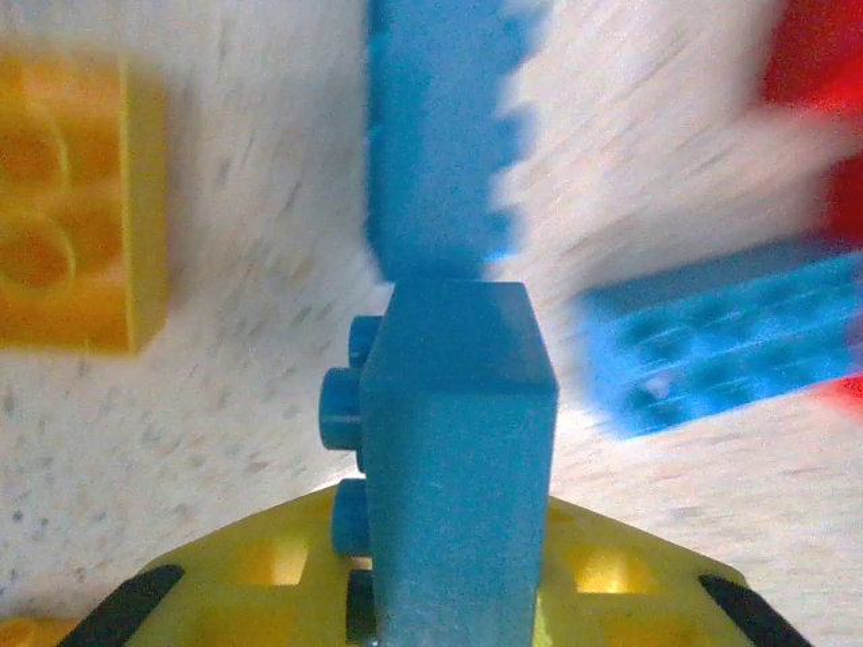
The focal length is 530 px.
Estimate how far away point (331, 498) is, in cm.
8.3
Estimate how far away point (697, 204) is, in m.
0.125
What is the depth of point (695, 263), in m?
0.129
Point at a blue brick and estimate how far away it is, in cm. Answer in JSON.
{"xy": [438, 138], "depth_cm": 8.2}
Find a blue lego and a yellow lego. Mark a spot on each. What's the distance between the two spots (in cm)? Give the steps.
Blue lego: pixel (708, 337), depth ≈ 11.2 cm
Yellow lego: pixel (82, 115), depth ≈ 7.9 cm
Offset in the image plane ≈ 11.8 cm
Depth offset = 11.2 − 7.9 = 3.3 cm
Distance = √(offset in the image plane² + depth offset²) = √(11.8² + 3.3²) = 12.3 cm
